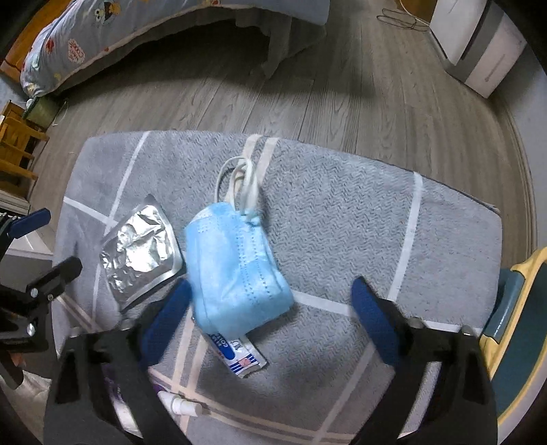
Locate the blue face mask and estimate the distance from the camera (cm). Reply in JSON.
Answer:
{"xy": [232, 267], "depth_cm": 11.0}

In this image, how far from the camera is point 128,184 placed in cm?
16.4

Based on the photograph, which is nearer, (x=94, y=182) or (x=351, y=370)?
(x=351, y=370)

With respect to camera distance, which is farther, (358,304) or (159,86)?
(159,86)

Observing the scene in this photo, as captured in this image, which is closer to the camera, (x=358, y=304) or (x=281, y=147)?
(x=358, y=304)

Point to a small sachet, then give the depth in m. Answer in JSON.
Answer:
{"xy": [239, 355], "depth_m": 0.119}

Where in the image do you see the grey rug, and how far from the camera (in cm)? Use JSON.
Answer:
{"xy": [342, 218], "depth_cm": 13.5}

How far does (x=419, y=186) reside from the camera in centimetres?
12.7

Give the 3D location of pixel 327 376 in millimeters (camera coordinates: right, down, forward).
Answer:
(40, 108, 117)

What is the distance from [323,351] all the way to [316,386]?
3.2cm

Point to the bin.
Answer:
[513,325]

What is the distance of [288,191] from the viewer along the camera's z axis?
14.3cm

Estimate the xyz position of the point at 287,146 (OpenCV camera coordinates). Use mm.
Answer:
(12, -57, 146)

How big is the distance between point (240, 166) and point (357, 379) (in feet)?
0.597

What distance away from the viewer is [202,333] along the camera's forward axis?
135 millimetres

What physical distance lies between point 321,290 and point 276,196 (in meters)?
0.070

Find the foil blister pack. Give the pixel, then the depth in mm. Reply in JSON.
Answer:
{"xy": [140, 250], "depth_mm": 150}

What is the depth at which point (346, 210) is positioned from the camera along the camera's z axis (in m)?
0.135

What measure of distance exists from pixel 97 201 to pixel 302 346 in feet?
0.778

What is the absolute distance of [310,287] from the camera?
13.1 centimetres

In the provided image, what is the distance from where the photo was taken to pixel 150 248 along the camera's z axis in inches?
5.89

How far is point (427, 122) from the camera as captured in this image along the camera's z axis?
372 mm
